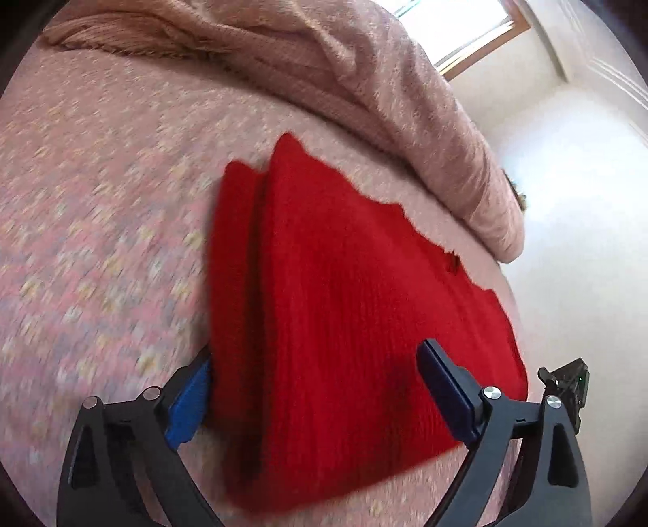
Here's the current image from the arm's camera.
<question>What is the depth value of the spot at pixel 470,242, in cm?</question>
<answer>About 48.7 centimetres from the camera.</answer>
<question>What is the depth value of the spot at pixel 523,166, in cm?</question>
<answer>About 157.5 centimetres from the camera.</answer>
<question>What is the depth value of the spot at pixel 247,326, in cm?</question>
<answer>About 10.5 centimetres from the camera.</answer>
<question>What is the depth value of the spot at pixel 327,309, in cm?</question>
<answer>About 12.3 centimetres from the camera.</answer>
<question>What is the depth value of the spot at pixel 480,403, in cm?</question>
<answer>About 6.7 centimetres from the camera.</answer>
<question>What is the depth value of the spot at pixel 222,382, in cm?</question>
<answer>About 9.1 centimetres from the camera.</answer>
